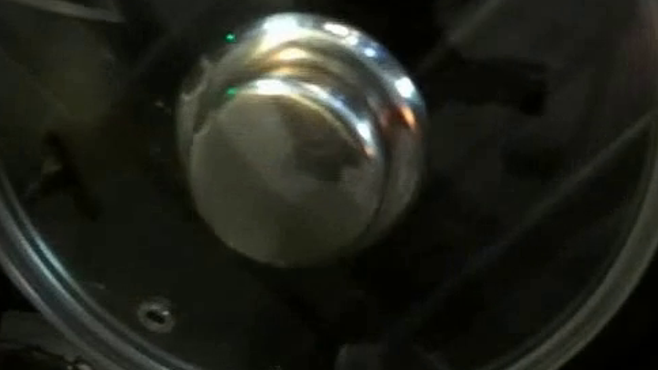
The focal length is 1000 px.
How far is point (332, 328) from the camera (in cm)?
32.0
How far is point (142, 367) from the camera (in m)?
0.286
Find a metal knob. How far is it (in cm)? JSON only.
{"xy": [299, 106], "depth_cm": 21.2}
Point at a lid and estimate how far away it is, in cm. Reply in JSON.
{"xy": [312, 45], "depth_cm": 22.7}
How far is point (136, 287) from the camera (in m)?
0.295
